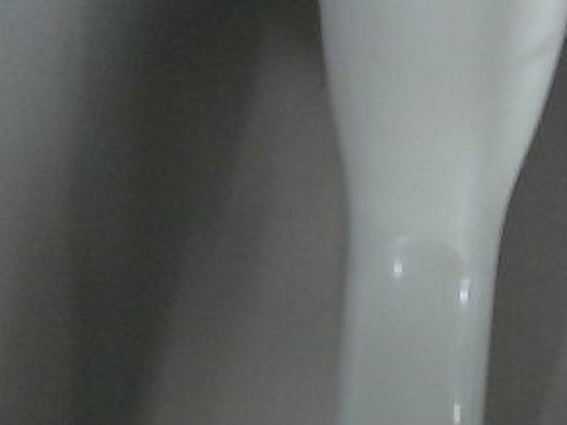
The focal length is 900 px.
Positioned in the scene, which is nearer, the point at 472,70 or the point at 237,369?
the point at 472,70

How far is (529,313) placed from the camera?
0.20m

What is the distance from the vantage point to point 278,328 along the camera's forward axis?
0.21 metres

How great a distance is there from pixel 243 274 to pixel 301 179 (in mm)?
26

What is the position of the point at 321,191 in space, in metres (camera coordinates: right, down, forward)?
(0.008, -0.005, 0.196)

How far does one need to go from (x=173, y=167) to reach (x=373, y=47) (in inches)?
3.09

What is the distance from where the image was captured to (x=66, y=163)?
0.668 feet

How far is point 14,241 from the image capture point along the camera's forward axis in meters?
0.21

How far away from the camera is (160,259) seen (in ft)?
0.68

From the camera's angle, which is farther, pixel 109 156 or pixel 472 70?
pixel 109 156

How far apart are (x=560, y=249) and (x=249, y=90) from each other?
0.246 feet

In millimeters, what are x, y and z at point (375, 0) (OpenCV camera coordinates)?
(13, -30, 130)

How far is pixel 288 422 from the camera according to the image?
21.1 cm

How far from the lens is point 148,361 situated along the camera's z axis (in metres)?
0.21

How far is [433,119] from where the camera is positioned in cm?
13.4

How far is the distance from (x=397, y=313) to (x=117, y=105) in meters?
0.09

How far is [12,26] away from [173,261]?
0.06 metres

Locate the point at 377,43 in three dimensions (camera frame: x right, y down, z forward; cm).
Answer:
(1.4, -2.5, 13.2)

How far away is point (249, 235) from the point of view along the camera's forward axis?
0.20 metres

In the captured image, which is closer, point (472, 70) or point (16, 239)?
point (472, 70)

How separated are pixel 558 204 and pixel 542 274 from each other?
16 mm
